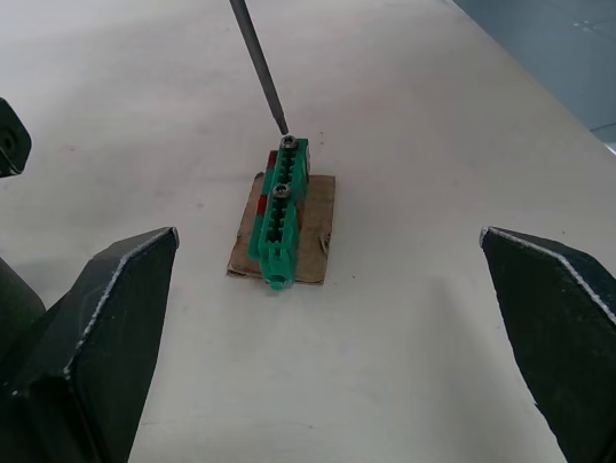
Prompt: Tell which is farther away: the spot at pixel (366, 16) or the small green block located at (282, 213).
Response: I'd go with the spot at pixel (366, 16).

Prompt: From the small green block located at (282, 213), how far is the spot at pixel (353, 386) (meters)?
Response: Looks like 0.049 meters.

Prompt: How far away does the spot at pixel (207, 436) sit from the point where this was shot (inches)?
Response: Roughly 4.0 inches.

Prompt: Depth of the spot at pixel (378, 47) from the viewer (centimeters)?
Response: The spot at pixel (378, 47) sits about 20.3 centimeters away.

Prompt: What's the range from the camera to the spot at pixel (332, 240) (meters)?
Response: Roughly 0.134 meters from the viewpoint.

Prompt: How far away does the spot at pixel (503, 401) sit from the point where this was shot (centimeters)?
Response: Maybe 10.1 centimeters.

